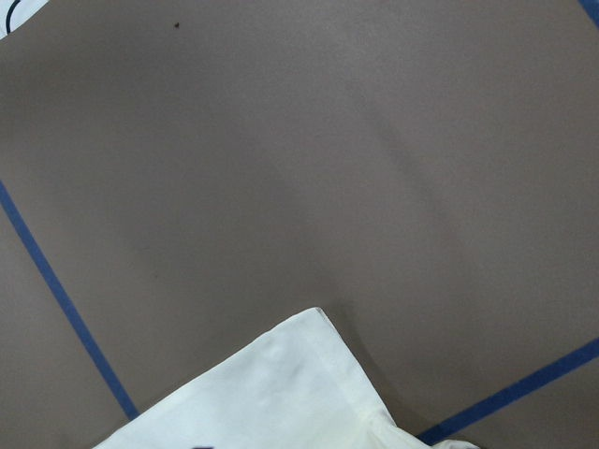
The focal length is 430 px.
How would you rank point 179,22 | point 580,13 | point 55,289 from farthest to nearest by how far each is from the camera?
point 55,289, point 179,22, point 580,13

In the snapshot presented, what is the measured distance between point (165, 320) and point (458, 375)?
20.1 cm

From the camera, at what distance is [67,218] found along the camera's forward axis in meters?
0.322

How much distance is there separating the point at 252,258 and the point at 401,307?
0.342 ft

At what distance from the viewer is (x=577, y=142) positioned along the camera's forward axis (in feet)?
0.842

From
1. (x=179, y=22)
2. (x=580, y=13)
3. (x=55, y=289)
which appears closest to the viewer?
(x=580, y=13)

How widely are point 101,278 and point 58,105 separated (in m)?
0.133

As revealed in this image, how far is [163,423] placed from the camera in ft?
1.015

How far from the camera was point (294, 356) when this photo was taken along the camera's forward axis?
285 millimetres

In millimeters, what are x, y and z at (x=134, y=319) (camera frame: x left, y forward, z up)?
(121, 315, -70)

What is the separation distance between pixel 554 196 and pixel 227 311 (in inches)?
8.72

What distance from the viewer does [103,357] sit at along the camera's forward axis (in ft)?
1.050

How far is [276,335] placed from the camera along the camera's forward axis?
28.7cm

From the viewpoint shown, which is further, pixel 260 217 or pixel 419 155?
pixel 260 217

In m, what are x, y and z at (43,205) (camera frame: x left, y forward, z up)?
(0.194, 0.326, 0.013)

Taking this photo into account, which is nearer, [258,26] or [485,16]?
[485,16]

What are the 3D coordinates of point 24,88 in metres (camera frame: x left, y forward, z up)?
(0.209, 0.326, 0.102)

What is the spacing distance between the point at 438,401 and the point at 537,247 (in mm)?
114

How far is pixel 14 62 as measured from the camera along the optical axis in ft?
1.072

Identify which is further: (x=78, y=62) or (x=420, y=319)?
(x=78, y=62)

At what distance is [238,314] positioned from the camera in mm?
300

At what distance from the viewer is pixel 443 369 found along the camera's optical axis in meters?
0.274

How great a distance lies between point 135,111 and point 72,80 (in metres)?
0.056
